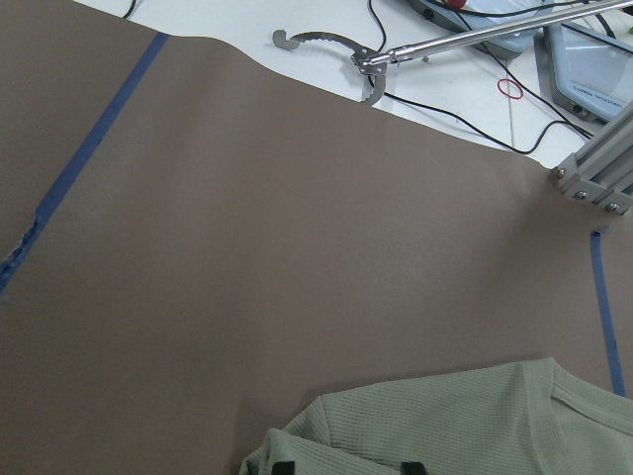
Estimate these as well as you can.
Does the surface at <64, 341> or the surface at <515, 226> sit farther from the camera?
surface at <515, 226>
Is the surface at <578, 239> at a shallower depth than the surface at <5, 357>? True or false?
False
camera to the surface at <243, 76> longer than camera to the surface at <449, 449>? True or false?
True
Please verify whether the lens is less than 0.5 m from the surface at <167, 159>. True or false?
True
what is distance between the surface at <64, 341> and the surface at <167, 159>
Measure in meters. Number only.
0.137
